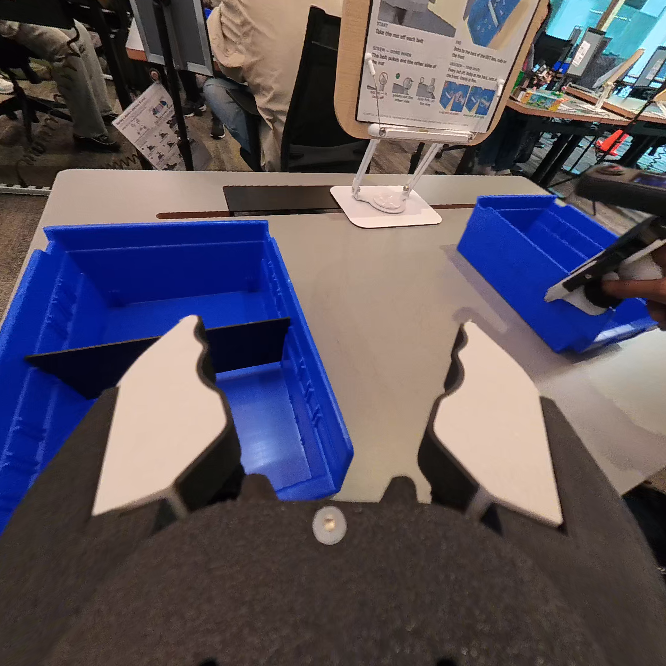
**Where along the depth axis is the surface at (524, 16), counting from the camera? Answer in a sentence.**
The distance from the camera to the surface at (524, 16) is 43 cm.

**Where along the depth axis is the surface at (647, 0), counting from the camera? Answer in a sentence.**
The distance from the camera to the surface at (647, 0) is 425 cm.

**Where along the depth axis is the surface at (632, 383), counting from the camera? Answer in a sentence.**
The distance from the camera to the surface at (632, 383) is 41 cm.

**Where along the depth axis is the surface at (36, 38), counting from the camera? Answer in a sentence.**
The distance from the camera to the surface at (36, 38) is 152 cm.

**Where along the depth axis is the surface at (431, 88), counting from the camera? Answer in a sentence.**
The distance from the camera to the surface at (431, 88) is 44 cm.

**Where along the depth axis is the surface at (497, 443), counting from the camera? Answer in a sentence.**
The distance from the camera to the surface at (497, 443) is 7 cm.

